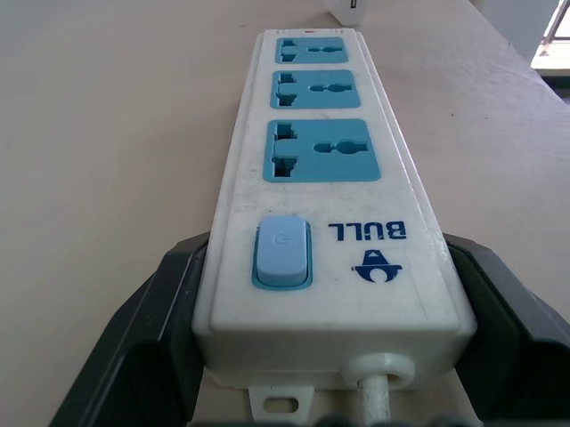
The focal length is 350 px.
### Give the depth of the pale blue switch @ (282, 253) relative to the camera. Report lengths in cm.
7.5

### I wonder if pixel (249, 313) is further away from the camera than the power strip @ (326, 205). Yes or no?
no

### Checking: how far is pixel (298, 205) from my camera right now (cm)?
8.9

